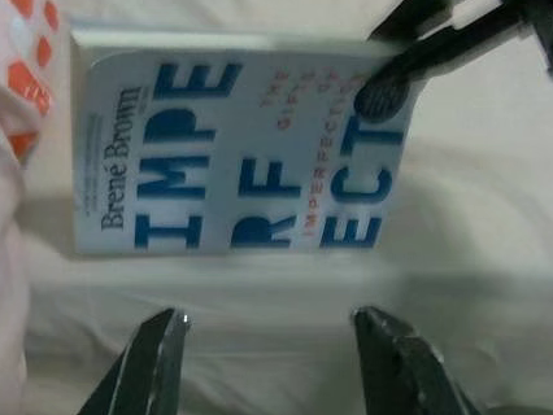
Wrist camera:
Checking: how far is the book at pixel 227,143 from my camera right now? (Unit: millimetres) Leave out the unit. 285
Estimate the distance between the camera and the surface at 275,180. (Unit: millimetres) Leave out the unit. 310
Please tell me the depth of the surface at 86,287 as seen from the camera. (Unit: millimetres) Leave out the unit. 300
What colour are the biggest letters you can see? The biggest letters are blue.
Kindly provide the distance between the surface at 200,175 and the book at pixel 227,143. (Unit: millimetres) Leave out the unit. 25
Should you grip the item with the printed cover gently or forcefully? Gently
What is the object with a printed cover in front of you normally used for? Reading
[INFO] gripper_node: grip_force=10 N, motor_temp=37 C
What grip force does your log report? 10 N
